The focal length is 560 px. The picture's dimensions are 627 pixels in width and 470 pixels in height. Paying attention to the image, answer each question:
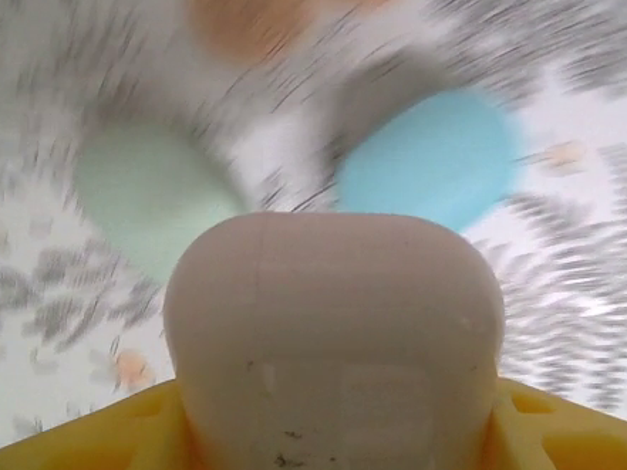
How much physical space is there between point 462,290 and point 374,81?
5.02 inches

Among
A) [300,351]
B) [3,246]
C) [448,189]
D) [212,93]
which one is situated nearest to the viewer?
[300,351]

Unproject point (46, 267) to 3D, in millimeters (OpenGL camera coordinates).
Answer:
(-98, -12, -206)

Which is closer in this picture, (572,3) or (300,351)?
(300,351)

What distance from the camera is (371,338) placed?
0.063 meters

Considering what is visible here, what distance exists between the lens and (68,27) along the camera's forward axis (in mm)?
181

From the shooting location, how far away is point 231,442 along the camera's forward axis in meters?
0.070

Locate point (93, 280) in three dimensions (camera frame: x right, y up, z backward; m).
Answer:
(-0.081, -0.017, -0.207)

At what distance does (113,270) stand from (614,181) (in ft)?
0.589

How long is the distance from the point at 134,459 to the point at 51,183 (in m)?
0.155

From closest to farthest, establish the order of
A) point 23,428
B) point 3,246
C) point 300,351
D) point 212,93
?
1. point 300,351
2. point 212,93
3. point 3,246
4. point 23,428

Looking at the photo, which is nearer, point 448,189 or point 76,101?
point 448,189

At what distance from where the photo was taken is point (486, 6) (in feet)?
0.560

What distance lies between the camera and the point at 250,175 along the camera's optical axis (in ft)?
0.628

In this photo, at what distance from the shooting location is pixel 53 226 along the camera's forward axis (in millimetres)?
201

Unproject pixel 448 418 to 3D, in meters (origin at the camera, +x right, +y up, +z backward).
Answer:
(0.017, -0.022, -0.069)

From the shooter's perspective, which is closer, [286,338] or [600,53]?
[286,338]

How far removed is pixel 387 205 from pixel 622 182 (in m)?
0.085

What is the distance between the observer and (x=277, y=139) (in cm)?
18.7

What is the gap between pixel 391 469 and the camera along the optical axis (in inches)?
2.79

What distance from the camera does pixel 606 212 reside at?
0.187m

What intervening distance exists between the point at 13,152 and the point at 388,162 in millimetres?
132
